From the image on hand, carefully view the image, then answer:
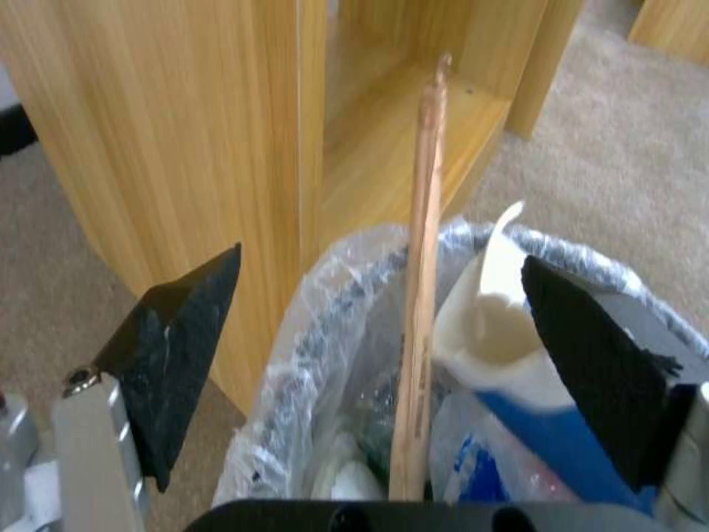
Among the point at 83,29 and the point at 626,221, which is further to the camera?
the point at 626,221

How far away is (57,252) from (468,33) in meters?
0.68

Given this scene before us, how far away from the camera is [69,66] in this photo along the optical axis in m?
0.27

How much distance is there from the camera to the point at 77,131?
0.32 m

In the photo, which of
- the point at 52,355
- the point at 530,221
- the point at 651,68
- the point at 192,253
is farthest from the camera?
the point at 651,68

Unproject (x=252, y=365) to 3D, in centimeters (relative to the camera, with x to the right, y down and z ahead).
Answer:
(-9.6, 7.1, 34.4)

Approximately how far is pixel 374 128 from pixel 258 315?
1.338 feet

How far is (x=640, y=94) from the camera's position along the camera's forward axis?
35.30 inches

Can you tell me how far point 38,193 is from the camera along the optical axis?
520 millimetres

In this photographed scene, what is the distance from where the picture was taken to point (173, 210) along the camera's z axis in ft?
0.94

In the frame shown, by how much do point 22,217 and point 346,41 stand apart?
23.31 inches

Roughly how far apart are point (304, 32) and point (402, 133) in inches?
19.70

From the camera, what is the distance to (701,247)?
0.62 meters

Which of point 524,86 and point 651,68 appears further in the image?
point 651,68

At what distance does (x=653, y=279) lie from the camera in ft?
1.90

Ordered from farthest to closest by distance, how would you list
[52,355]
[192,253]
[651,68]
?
[651,68]
[52,355]
[192,253]

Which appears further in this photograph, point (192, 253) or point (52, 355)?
point (52, 355)

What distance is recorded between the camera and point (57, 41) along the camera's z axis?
10.36 inches

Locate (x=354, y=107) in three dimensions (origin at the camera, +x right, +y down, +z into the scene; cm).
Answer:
(0.4, -21.2, 63.7)

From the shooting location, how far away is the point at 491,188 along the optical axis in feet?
2.25

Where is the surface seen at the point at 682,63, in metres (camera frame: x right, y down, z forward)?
(0.931, -0.430, 1.002)

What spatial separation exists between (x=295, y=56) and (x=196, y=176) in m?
0.13

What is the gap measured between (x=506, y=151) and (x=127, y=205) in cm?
68.9
